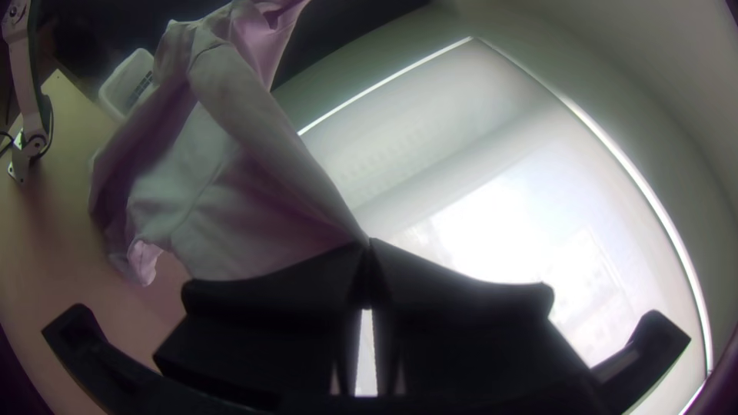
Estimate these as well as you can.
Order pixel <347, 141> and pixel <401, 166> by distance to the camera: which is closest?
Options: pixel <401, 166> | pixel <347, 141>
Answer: pixel <401, 166>
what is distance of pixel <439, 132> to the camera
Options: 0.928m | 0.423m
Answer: 0.928m
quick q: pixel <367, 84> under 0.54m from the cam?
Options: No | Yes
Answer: No
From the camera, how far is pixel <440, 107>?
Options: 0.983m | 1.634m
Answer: 0.983m
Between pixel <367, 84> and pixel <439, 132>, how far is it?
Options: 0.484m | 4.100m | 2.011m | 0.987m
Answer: 0.484m
